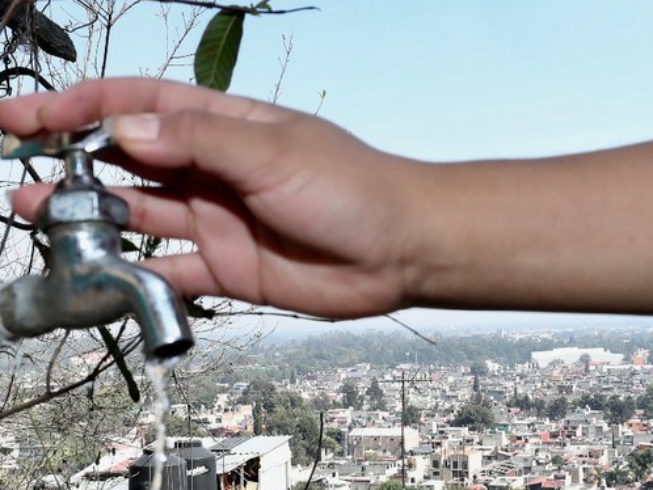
**Question:** depth of the metal faucet at pixel (98, 249)
(in m)
**Answer:** approx. 0.505m

